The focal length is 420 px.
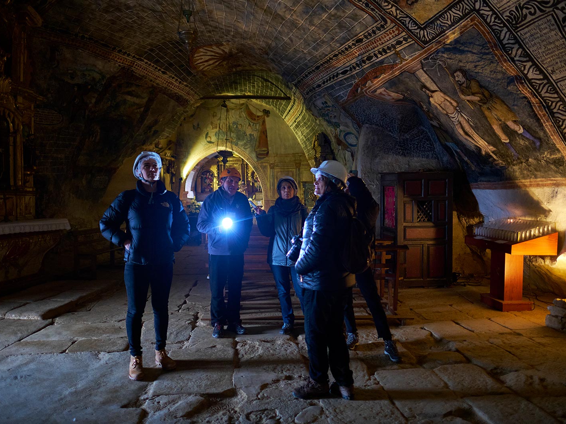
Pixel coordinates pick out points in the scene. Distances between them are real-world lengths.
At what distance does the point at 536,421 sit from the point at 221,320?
9.79ft

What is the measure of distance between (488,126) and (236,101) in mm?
11305

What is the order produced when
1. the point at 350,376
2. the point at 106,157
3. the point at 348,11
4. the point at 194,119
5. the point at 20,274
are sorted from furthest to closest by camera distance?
the point at 194,119
the point at 106,157
the point at 20,274
the point at 348,11
the point at 350,376

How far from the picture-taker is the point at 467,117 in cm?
589

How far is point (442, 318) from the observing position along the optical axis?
5316 millimetres

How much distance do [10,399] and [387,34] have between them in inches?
227

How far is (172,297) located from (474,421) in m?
4.83

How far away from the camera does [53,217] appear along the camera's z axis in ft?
28.6

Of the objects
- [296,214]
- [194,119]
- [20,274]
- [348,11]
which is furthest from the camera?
[194,119]

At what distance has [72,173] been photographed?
9.34 meters

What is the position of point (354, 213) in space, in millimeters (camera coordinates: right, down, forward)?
(534, 9, 3163)

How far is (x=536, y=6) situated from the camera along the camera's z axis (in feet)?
12.7

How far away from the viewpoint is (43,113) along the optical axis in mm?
8172

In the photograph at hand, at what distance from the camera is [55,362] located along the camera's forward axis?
3853 mm

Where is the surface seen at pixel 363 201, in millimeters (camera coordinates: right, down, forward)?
(766, -98, 4000)

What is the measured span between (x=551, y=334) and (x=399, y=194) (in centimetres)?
322

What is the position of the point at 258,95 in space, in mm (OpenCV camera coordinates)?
(-756, -3574, 13024)

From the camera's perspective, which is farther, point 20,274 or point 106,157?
point 106,157

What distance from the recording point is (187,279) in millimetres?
8050

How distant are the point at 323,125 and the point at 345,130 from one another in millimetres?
1031

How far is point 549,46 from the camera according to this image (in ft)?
13.4

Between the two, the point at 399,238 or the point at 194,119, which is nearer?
the point at 399,238

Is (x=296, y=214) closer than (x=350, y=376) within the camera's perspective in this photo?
No
